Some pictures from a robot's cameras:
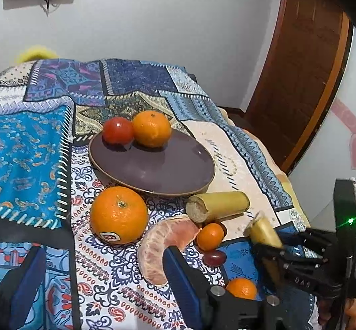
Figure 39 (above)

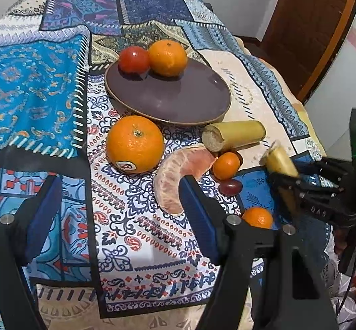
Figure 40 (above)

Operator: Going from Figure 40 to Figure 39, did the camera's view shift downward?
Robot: no
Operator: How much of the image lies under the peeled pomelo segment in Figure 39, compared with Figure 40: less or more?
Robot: less
